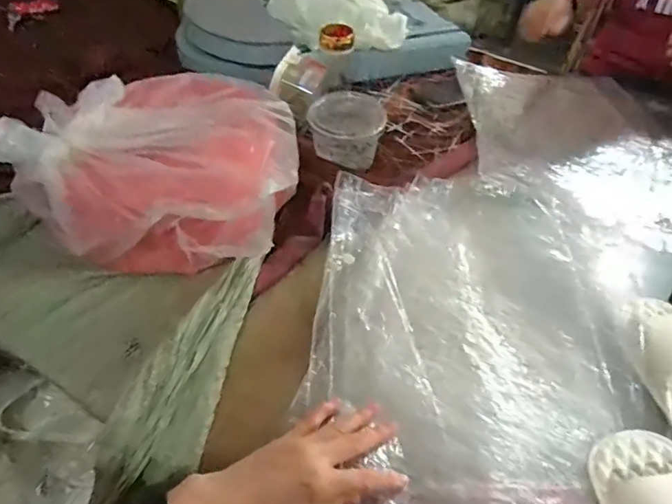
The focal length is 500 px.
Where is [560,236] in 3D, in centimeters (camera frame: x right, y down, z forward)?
(26.1, -1.7, 59.0)

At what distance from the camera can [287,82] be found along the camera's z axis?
2.465 ft

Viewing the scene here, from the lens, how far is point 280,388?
1.717 feet

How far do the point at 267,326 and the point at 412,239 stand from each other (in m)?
0.208

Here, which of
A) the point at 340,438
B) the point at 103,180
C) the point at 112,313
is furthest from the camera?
the point at 112,313

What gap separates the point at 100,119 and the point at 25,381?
0.440m

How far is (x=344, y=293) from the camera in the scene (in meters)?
0.575

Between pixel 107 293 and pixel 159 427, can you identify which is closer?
pixel 159 427

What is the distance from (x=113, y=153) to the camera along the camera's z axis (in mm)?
546

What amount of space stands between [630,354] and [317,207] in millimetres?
381

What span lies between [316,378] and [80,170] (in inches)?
13.11

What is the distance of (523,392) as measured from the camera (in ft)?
1.646

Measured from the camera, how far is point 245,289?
0.559 metres

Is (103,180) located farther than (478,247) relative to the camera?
No

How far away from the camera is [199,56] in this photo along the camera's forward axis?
843 millimetres

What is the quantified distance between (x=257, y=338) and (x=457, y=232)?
10.74 inches

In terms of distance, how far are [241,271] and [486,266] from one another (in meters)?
0.285

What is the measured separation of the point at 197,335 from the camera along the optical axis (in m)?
0.508

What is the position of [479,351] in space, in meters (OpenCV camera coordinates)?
(0.151, 0.106, 0.529)

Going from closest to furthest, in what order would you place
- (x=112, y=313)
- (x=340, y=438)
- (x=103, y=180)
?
(x=340, y=438)
(x=103, y=180)
(x=112, y=313)

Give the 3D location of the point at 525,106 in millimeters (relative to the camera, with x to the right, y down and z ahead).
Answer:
(319, -243, 863)

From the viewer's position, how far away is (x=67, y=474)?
67.6 cm
